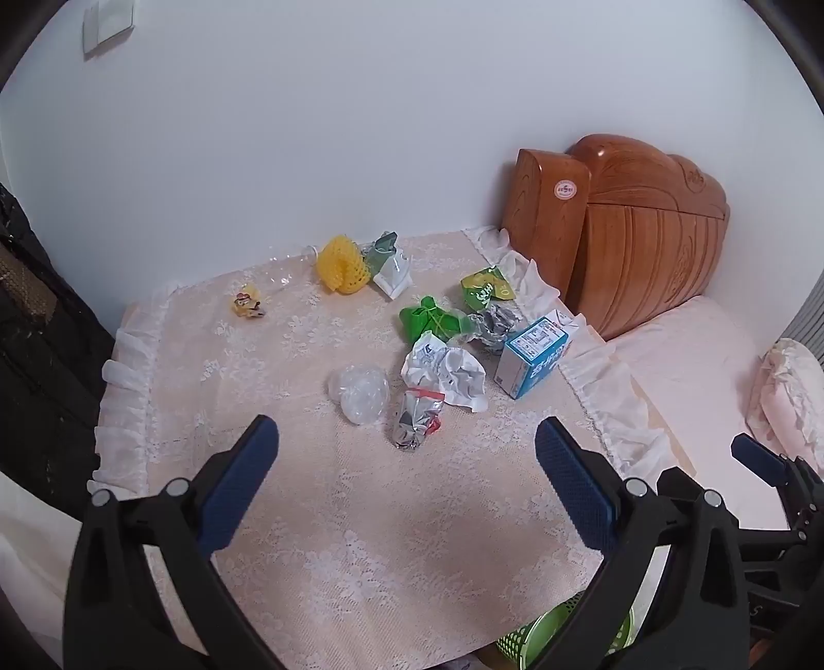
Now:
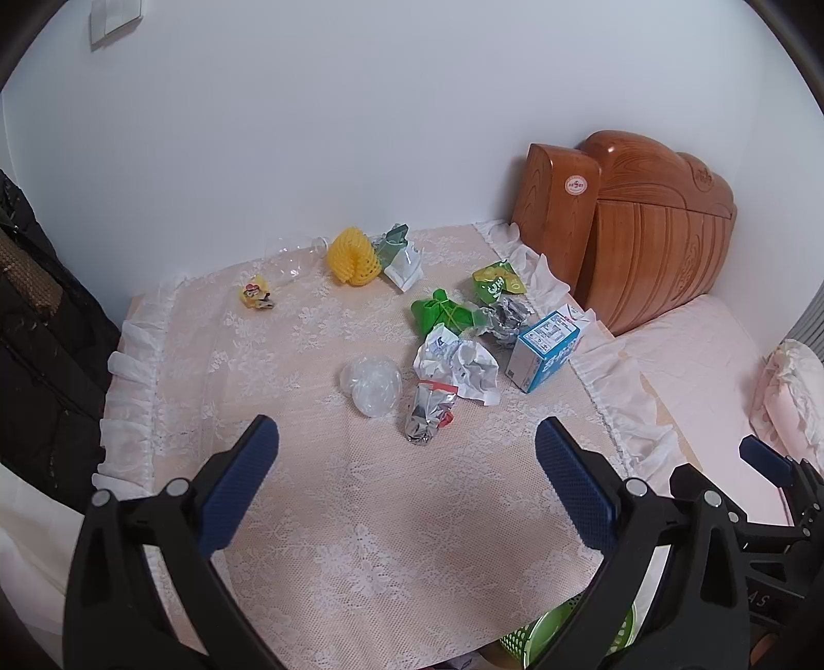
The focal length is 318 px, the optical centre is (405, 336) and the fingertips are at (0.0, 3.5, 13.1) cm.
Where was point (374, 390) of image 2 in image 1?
[362, 398]
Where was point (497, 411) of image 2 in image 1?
[485, 417]
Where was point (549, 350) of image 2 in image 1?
[536, 356]
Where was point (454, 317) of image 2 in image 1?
[442, 324]
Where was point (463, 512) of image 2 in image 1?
[451, 518]
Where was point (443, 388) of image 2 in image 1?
[430, 396]
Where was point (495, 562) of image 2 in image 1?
[484, 568]
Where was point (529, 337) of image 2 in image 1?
[517, 343]
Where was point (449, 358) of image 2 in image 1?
[436, 366]
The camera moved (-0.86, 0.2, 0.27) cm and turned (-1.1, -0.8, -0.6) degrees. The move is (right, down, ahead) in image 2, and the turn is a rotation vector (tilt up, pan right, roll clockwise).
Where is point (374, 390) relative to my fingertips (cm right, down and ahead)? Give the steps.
In image 1: (362, 398)
Lens distortion: small
With the camera's turn undone = (362, 398) rotated by (1.1, 0.8, 0.6) degrees = (366, 391)
Disparity in x = 366 - 374 = -8 px, too small to triangulate
Estimated depth ≈ 33.5 cm
Right of the camera = (x - centre x) × depth / focal length = (374 - 405) × 33.5 / 318 = -3.3 cm
Down from the camera = (y - centre y) × depth / focal length = (390 - 336) × 33.5 / 318 = 5.7 cm
From the fingertips = (right, down, depth) - fingertips = (-3.3, 5.7, 33.5) - (0.0, 3.5, 13.1) = (-3.3, 2.2, 20.4) cm
If I closed now, would that point be between the fingertips? no
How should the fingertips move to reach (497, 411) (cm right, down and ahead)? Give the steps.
In image 1: (485, 417)
Lens distortion: small
With the camera's turn undone = (485, 417) rotated by (1.1, 0.8, 0.6) degrees = (489, 412)
Disparity in x = 489 - 497 = -8 px, too small to triangulate
Estimated depth ≈ 33.1 cm
Right of the camera ≈ 10.1 cm
Down from the camera ≈ 8.2 cm
From the fingertips = (right, down, depth) - fingertips = (10.1, 8.2, 33.1) - (0.0, 3.5, 13.1) = (10.1, 4.7, 20.0) cm
If I closed now, would that point be between the fingertips? no
